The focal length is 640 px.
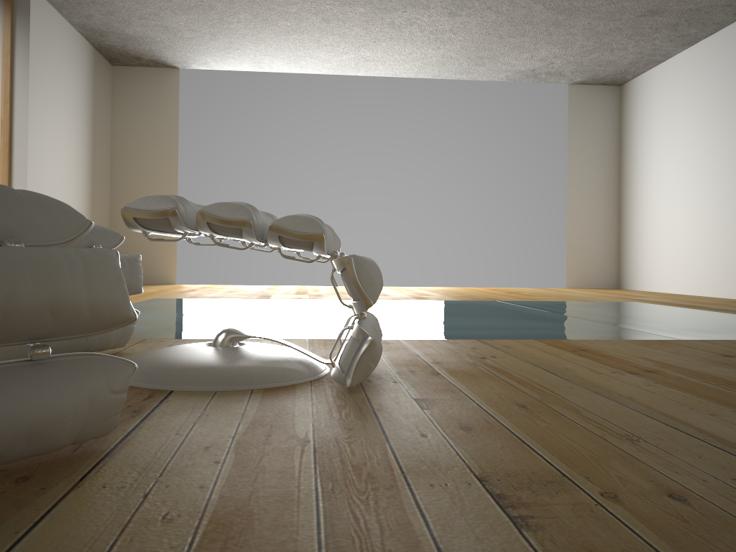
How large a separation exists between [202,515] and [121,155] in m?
7.08

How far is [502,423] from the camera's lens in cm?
114

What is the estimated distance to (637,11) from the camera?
5437mm

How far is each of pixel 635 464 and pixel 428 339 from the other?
146cm

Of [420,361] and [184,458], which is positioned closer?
[184,458]

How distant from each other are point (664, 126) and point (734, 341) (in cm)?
493

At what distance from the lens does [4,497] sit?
76cm

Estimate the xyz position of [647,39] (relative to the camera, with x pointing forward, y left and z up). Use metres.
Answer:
(6.11, -2.68, 2.08)

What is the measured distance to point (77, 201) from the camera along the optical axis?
20.1 feet

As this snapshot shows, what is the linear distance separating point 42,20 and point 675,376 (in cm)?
553

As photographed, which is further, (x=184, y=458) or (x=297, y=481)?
(x=184, y=458)

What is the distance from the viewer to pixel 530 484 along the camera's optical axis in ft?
2.70

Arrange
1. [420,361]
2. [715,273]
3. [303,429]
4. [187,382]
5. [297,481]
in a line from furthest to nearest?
[715,273], [420,361], [187,382], [303,429], [297,481]

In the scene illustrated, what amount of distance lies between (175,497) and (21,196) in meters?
0.51

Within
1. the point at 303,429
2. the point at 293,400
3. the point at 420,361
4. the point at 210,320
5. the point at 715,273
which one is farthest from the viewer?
the point at 715,273

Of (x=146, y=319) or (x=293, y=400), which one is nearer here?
(x=293, y=400)

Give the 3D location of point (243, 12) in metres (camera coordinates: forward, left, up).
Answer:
(5.57, 1.09, 2.13)

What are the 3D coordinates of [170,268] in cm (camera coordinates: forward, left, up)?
(719, 223, -13)

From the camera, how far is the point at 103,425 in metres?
0.93

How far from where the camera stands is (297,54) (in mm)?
6692

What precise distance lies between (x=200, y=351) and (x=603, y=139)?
712cm

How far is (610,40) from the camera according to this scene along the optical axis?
20.2 feet

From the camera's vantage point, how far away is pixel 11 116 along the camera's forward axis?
503cm
